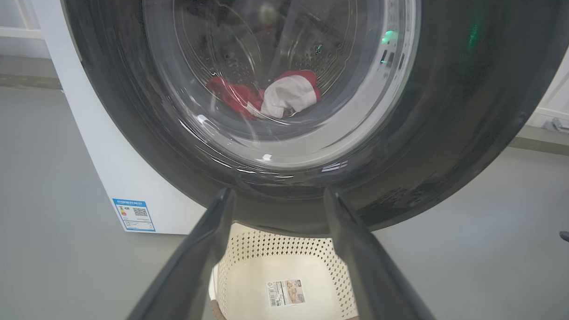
Tell me if the spot at pixel (x=292, y=297) is beyond 44 in from the camera.
=> no
distance from the spot at pixel (x=440, y=257) to the spot at pixel (x=448, y=217)?
=> approximately 8 in
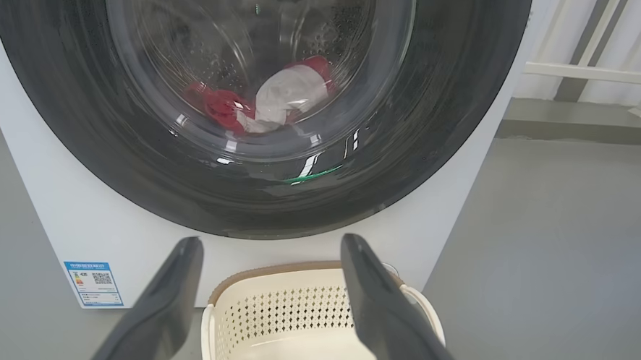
Tell me if the blue label at (x=93, y=284) is beyond 30 in from the camera.
=> no
distance from the spot at pixel (x=121, y=266) to the white railing at (x=605, y=70)?
=> approximately 61 in
